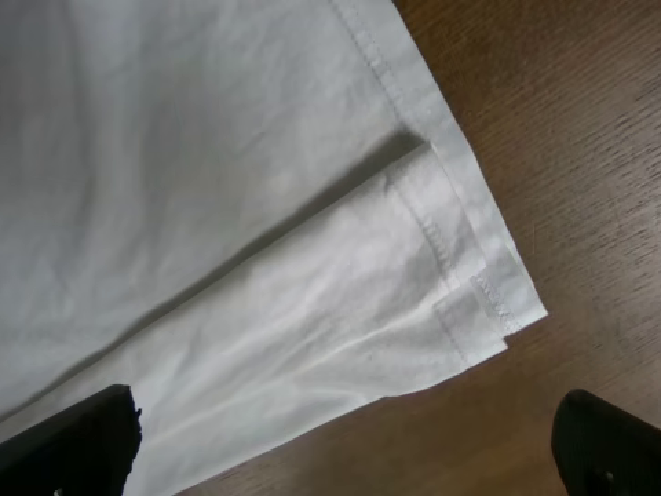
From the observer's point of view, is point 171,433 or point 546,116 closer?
point 546,116

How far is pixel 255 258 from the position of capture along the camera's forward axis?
0.718ft

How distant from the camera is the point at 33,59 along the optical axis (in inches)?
7.94

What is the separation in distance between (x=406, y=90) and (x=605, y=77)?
0.080 m

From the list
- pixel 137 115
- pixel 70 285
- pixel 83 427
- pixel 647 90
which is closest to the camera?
pixel 83 427

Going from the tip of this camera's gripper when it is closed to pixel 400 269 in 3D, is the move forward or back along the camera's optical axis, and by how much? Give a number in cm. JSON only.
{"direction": "forward", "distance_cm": 11.3}

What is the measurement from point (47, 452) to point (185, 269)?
0.163 m

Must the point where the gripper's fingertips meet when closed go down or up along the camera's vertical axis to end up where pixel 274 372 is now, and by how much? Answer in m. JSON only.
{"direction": "down", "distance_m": 0.032}

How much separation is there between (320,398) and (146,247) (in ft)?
0.395

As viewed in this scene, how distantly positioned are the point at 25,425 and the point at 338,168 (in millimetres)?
247

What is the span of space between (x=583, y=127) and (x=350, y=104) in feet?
0.322

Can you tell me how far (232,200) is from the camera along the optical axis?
0.212 metres

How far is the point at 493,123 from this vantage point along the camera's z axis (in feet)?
0.611

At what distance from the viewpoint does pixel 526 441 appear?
239mm

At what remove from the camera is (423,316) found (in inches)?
8.45

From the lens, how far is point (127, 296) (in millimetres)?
237

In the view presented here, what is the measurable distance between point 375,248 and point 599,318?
0.377ft

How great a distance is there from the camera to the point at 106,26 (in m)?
0.192

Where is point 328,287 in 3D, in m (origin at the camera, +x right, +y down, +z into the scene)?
(-0.001, 0.019, 0.218)

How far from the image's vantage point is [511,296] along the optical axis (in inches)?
8.28

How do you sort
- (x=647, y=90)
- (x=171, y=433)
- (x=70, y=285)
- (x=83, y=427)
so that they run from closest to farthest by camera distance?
(x=83, y=427) < (x=647, y=90) < (x=70, y=285) < (x=171, y=433)

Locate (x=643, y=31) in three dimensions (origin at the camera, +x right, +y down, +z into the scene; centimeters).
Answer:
(12.2, -8.4, 16.8)

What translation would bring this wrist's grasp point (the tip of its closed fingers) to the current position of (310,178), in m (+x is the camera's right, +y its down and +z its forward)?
(-0.012, -0.066, 0.109)

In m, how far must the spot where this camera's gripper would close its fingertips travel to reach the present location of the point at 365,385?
0.146

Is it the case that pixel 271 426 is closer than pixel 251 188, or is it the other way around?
pixel 251 188

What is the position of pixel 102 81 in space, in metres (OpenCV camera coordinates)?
(-0.101, -0.074, 0.201)
